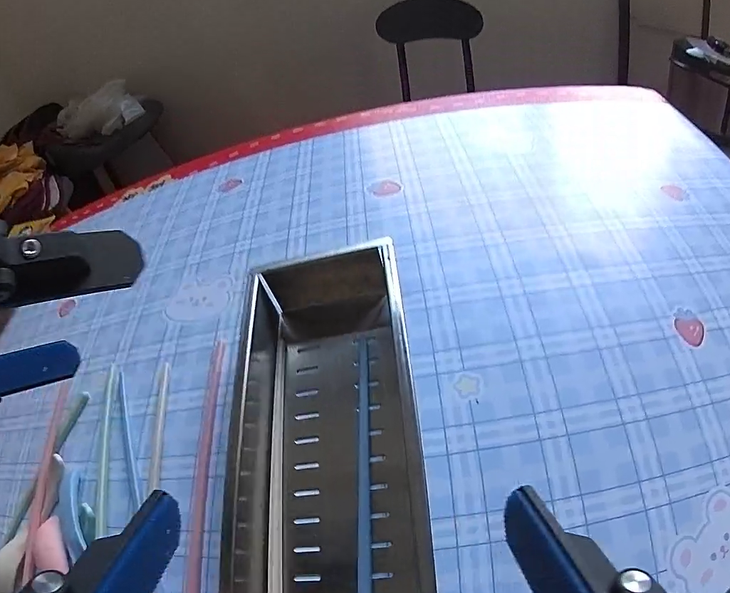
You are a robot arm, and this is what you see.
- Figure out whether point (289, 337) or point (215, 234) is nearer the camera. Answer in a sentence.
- Out of point (215, 234) and point (289, 337), closest to the camera is point (289, 337).
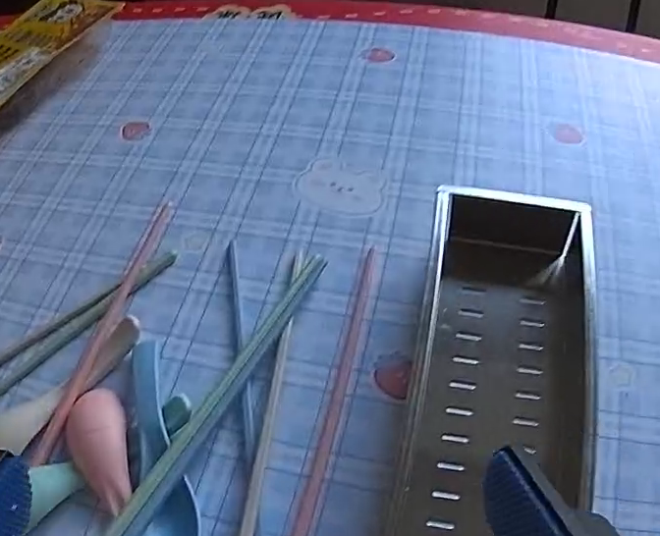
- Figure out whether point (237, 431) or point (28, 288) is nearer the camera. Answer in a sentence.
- Out of point (28, 288) and point (237, 431), closest to the camera is point (237, 431).
